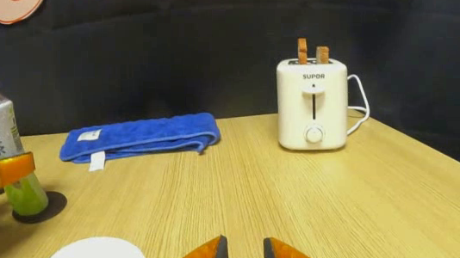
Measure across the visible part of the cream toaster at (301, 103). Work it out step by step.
Physical size ≈ 12.7 cm
Opposite edges: (277, 103), (346, 103)
Size in the image = 346 - 277 = 69 px
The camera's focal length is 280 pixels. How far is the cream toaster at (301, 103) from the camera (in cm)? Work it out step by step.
Depth = focal length × physical size / size in the image = 280 × 12.7 / 69 = 51.5 cm
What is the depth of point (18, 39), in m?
0.614
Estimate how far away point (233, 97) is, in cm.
74.3
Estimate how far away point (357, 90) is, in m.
0.740
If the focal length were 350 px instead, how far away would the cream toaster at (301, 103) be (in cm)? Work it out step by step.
Depth = focal length × physical size / size in the image = 350 × 12.7 / 69 = 64.4 cm
